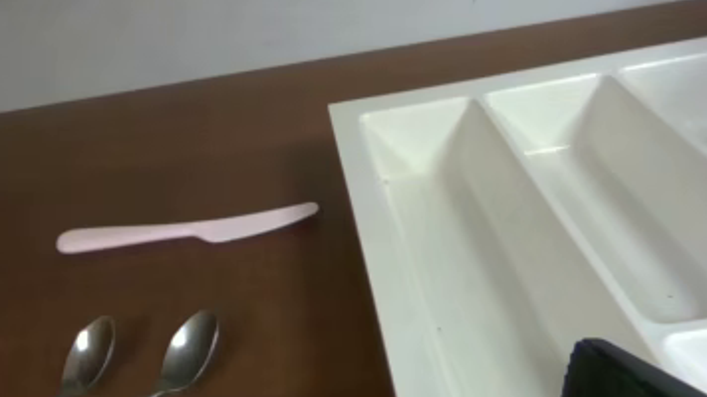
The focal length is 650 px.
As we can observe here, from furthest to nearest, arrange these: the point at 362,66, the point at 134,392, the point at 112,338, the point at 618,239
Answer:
the point at 362,66, the point at 618,239, the point at 112,338, the point at 134,392

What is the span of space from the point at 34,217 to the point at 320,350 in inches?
10.05

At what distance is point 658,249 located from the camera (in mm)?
357

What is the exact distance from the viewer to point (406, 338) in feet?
0.88

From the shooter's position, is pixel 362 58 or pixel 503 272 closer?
pixel 503 272

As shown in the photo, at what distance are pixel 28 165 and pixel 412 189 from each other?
0.32 m

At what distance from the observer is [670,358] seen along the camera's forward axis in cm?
24.9

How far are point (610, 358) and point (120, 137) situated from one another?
505 mm

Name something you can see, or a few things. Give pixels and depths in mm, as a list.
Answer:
- pale plastic knife (189,229): 410 mm

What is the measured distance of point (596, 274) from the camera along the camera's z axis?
0.28 m

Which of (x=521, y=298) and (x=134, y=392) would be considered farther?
(x=521, y=298)

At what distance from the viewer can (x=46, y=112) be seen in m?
0.60

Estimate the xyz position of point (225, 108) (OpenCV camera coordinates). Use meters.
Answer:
(-0.114, -0.080, 0.556)

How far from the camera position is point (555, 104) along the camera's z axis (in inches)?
16.66

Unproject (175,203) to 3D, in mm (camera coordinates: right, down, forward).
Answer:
(-125, 3, 441)

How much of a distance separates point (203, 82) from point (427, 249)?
32.7cm

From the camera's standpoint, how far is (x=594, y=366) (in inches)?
3.75

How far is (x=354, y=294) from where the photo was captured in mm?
350
